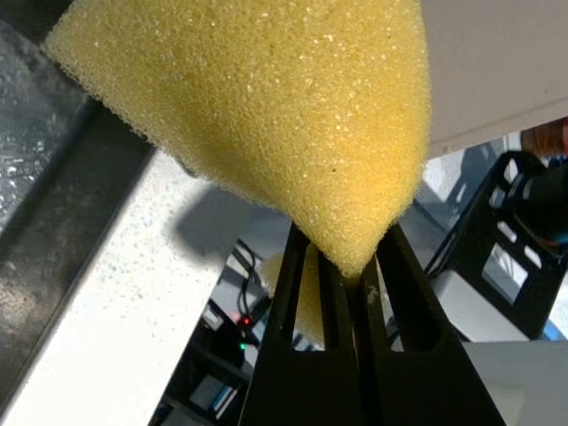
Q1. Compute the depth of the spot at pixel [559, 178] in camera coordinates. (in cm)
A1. Close to 56 centimeters.

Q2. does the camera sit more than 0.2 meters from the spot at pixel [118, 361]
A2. Yes.

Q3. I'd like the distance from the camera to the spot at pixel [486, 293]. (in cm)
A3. 57 centimeters, roughly.

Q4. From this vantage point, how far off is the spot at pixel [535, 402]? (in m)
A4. That's 0.31 meters.

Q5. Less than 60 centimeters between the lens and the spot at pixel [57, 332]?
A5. Yes.

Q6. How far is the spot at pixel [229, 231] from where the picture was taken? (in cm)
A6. That's 44 centimeters.

